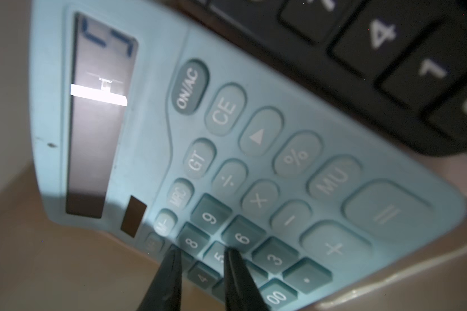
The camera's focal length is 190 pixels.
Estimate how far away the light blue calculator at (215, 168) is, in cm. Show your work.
Real size: about 14.5 cm
Edge pixels: (30, 73), (394, 261)
Apparent size = sqrt((394 - 30)^2 + (261 - 73)^2) = 410 px
Distance = focal length * real size / apparent size = 190 * 14.5 / 410 = 6.7 cm
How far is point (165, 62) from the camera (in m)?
0.060
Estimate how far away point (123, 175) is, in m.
0.088
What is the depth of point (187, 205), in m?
0.085
